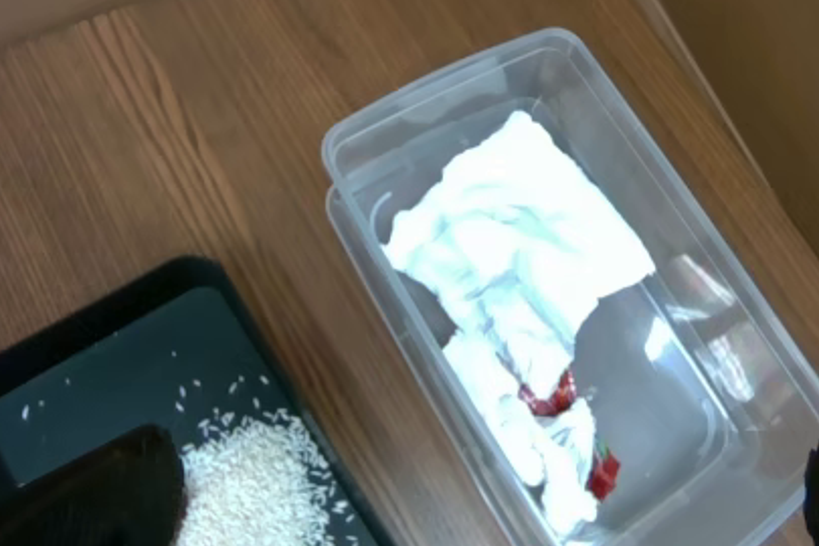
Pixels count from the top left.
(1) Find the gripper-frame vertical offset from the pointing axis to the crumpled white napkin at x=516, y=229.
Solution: 12.4 cm down.
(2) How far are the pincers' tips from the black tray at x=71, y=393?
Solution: 39.7 cm.
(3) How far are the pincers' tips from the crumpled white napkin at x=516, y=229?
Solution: 35.6 cm.
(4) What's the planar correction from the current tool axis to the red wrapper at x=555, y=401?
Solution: 3.5 cm right, then 20.5 cm down.
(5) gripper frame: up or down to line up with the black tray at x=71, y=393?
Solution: Down.
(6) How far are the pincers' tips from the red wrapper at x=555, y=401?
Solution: 32.7 cm.
